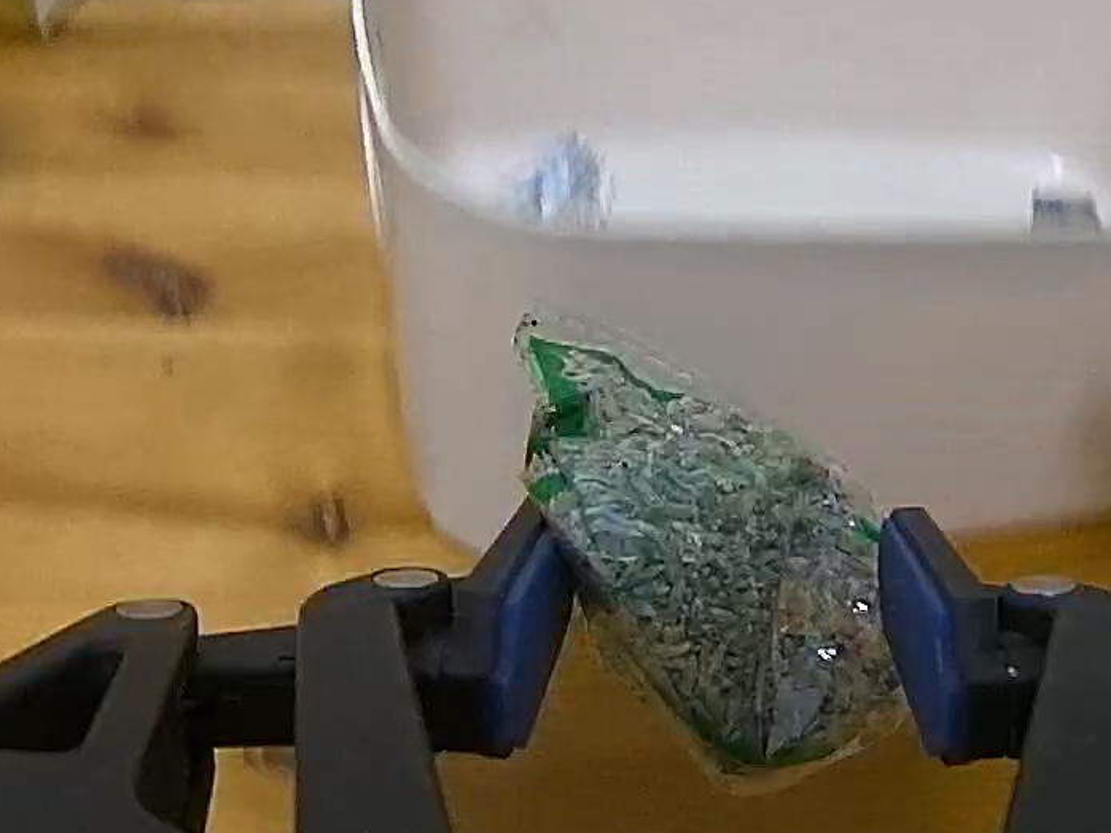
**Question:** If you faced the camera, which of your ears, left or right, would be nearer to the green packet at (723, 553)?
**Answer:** Left.

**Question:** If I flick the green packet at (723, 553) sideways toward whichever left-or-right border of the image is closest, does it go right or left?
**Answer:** Right.

